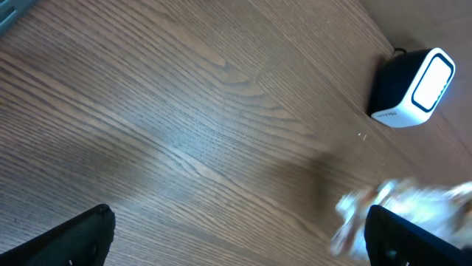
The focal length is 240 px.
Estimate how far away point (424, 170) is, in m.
0.534
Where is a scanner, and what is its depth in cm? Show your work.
Position in the image: (411, 89)
Opposite edges: (381, 68), (438, 102)
Size in the image = sqrt((438 - 381)^2 + (102 - 68)^2) = 66 px
Real size ≈ 10.9 cm
Distance = focal length * real size / size in the image = 240 * 10.9 / 66 = 39.6 cm
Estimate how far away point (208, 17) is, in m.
0.284
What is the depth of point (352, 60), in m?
0.410
